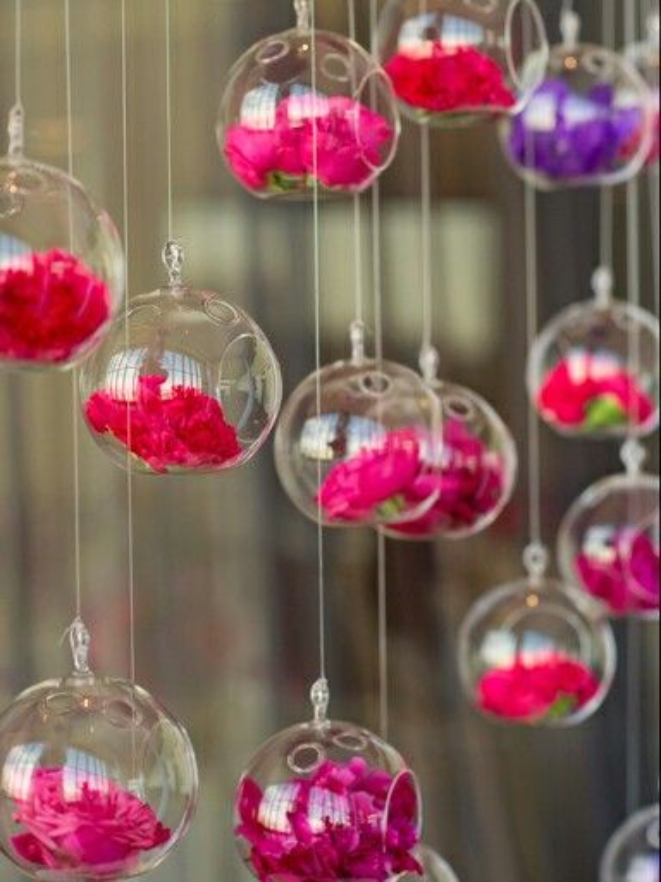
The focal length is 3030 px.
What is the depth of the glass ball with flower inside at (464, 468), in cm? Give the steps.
Edges: (465, 387), (419, 539)
Physical span ≈ 7.8 cm
Apparent span = √((465 − 419)² + (539 − 387)²) = 159 px
Distance = focal length × physical span ÷ apparent span = 3030 × 7.8 ÷ 159 = 148.6 cm
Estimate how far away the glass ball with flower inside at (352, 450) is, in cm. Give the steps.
Edges: (274, 442), (442, 442)
Physical span ≈ 7.5 cm
Apparent span = 442 − 274 = 168 px
Distance = focal length × physical span ÷ apparent span = 3030 × 7.5 ÷ 168 = 135.3 cm
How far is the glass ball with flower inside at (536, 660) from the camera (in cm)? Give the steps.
Edges: (457, 650), (616, 650)
Physical span ≈ 7.9 cm
Apparent span = 616 − 457 = 159 px
Distance = focal length × physical span ÷ apparent span = 3030 × 7.9 ÷ 159 = 150.5 cm
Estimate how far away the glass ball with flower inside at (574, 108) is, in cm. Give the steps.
Edges: (570, 6), (570, 187)
Physical span ≈ 8.9 cm
Apparent span = 187 − 6 = 181 px
Distance = focal length × physical span ÷ apparent span = 3030 × 8.9 ÷ 181 = 149.0 cm
